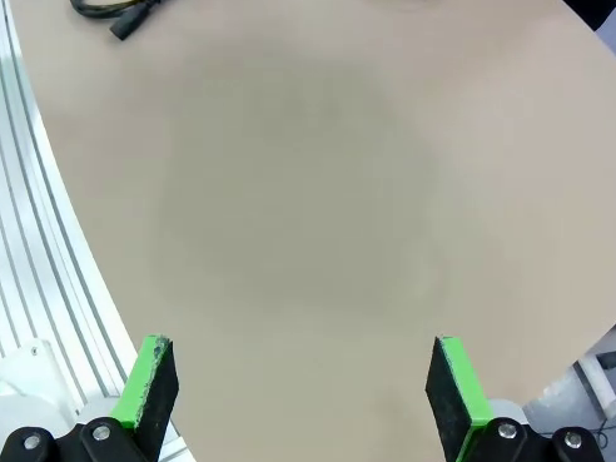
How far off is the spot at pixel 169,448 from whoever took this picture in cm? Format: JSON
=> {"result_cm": 44.4}
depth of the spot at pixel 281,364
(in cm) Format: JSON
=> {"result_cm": 32.9}
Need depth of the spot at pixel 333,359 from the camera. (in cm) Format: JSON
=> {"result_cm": 33.0}
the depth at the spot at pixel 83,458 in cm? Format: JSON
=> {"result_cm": 8.5}
